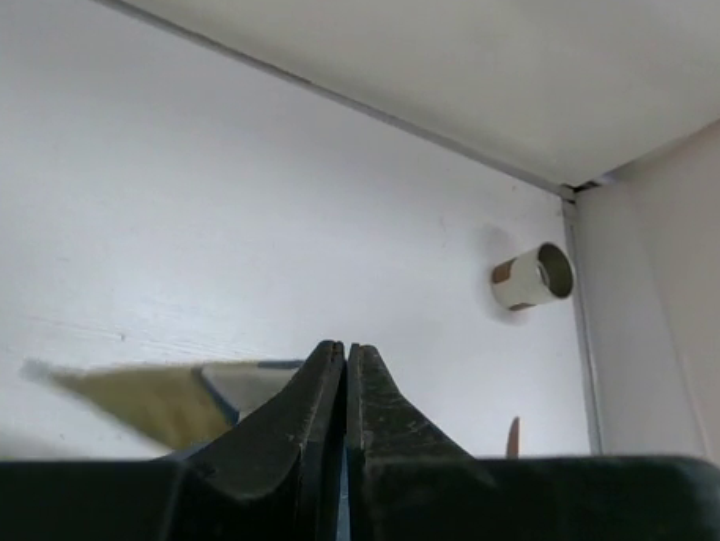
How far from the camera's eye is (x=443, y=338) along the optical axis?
2.447 ft

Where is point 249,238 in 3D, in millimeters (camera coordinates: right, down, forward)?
(-111, -32, 629)

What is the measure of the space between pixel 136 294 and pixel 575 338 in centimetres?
63.3

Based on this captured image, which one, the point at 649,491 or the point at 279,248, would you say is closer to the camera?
the point at 649,491

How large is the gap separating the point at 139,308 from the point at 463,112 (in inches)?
19.62

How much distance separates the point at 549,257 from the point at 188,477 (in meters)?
0.819

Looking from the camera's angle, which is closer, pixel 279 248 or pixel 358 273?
pixel 279 248

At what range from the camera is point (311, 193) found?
697mm

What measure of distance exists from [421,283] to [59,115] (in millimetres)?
425

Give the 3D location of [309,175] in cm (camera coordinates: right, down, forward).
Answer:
(-5.7, -10.7, 70.4)

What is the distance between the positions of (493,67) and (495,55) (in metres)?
0.019

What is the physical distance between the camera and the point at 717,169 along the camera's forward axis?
2.853 feet

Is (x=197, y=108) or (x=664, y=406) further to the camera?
(x=664, y=406)

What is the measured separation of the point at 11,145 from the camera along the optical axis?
52.7 cm

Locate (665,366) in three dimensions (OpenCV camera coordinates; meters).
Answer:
(0.445, 0.140, 0.880)

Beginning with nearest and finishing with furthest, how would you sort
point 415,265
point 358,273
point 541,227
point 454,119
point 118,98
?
point 118,98, point 358,273, point 415,265, point 454,119, point 541,227

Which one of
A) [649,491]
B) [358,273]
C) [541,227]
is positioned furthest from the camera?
[541,227]

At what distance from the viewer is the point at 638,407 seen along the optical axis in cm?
89.3

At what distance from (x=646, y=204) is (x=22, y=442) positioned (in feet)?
2.954

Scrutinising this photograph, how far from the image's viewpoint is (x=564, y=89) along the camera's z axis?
0.780 m

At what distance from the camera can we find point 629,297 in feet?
3.107

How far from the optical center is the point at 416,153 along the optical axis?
82.1cm

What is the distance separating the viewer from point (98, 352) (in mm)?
515
